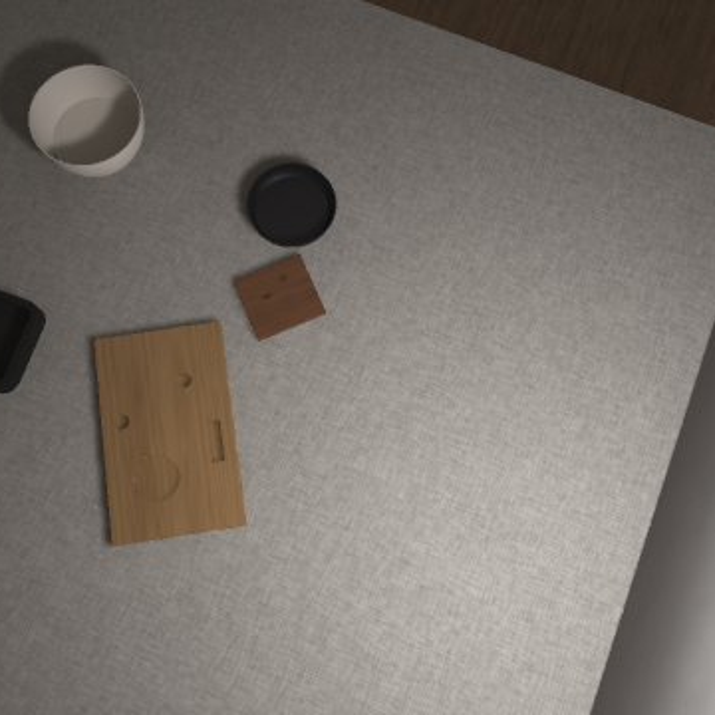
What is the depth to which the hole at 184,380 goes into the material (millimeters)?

6

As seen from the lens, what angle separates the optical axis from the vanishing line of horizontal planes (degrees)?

76

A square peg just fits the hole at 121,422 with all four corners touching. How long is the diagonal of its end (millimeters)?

15

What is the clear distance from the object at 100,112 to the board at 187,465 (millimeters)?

176

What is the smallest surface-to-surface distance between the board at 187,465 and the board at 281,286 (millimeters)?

28

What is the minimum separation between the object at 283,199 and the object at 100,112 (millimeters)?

128

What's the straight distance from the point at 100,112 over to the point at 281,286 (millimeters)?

289

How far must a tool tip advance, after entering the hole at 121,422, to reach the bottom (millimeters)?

6

